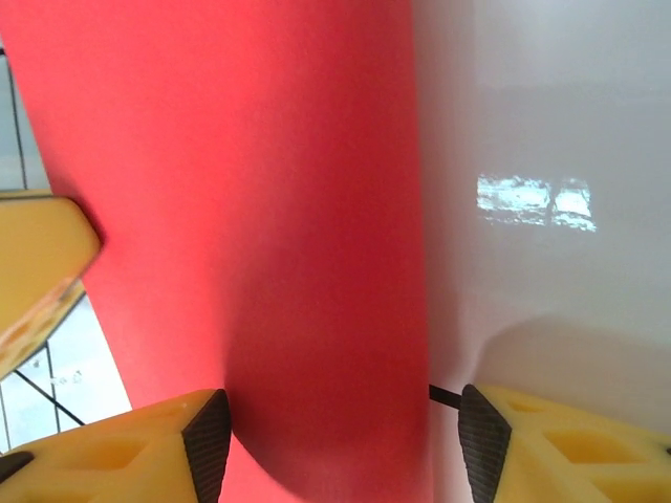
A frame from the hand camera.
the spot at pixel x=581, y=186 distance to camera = 7.8 cm.
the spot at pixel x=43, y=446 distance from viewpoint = 6.6 cm.
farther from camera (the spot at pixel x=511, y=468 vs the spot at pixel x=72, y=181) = The spot at pixel x=72, y=181.
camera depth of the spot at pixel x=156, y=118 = 9.1 cm.
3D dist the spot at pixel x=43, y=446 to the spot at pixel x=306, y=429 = 5.2 cm.
